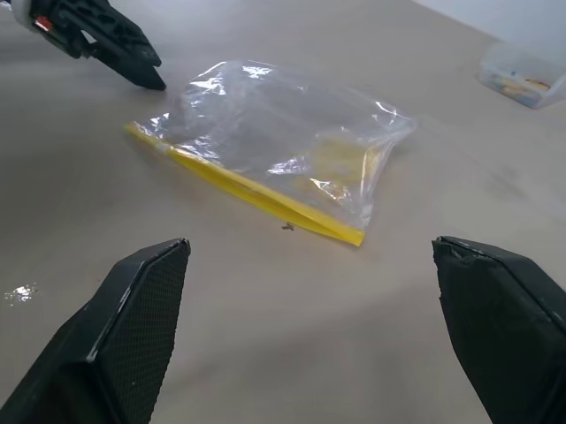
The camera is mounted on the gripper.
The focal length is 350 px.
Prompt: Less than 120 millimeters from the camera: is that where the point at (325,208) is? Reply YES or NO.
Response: NO

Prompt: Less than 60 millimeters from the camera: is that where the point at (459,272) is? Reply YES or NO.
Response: NO

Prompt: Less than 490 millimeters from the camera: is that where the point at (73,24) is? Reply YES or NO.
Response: YES

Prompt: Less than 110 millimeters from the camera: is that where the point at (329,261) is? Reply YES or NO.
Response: NO

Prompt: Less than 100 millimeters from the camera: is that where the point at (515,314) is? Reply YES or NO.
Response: YES

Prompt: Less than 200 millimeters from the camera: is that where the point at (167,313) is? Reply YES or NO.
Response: YES

